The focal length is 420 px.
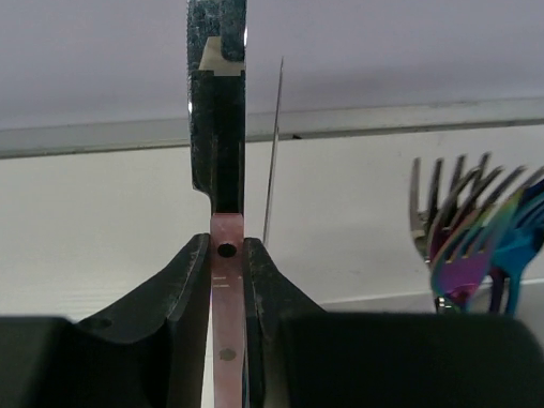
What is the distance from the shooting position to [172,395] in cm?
7.0

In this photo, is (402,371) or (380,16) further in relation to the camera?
(380,16)

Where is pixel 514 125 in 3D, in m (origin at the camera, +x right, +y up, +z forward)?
(0.201, 0.065, 0.359)

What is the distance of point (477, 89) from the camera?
352 mm

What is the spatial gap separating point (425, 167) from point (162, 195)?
8.14 inches

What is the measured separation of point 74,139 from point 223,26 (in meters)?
0.270

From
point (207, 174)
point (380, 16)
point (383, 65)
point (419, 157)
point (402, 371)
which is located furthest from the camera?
point (419, 157)

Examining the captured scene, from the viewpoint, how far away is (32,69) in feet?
0.912

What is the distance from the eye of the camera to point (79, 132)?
0.343m

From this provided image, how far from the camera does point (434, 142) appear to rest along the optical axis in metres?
0.345

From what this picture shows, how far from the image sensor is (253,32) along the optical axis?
268 mm

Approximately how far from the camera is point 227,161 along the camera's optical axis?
5.14 inches

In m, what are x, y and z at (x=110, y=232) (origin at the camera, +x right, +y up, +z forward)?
(-0.121, -0.022, 0.307)

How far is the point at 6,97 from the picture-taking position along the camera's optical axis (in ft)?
0.998

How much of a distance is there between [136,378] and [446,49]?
0.316 metres

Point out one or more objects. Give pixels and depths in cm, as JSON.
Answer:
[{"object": "knife", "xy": [218, 96], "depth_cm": 12.4}]

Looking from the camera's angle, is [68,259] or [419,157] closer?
[68,259]
